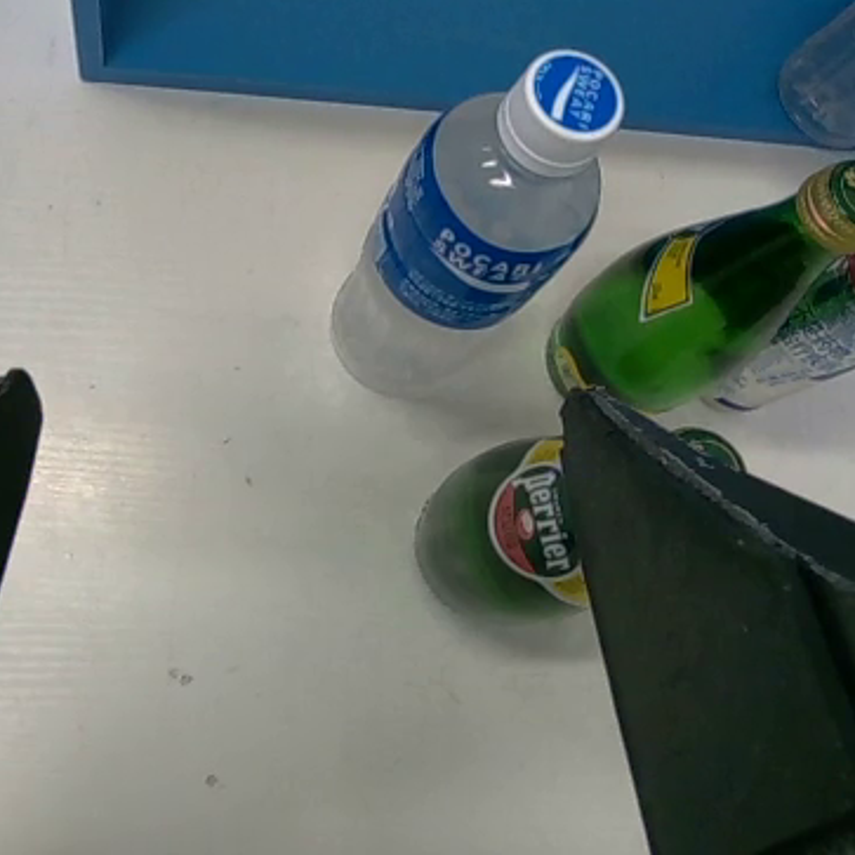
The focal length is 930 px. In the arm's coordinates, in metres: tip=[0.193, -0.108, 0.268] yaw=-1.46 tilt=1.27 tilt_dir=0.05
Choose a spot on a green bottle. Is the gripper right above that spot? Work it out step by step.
Green bottle: at (495, 549)
Going straight down, the gripper lands at: (185, 564)
Error right in the picture ≈ 0.099 m
Error up in the picture ≈ -0.001 m
Picture right, in the arm's axes = (cos(yaw), sin(yaw)) = (cos(-1.46), sin(-1.46)) = (0.111, -0.994)
Picture up, in the arm's axes = (-sin(yaw), cos(yaw)) = (0.994, 0.111)
Move = error right × picture right + error up × picture up = 0.099 × (0.111, -0.994) + (-0.001) × (0.994, 0.111) = (0.010, -0.099) m
New position = tip + move = (0.193, -0.108) + (0.010, -0.099) = (0.203, -0.207) m
Length of the move = √(0.010² + (-0.099)²) = 0.100 m
Lined up (within 0.02 m)? 0.100 ≥ 0.02, so no
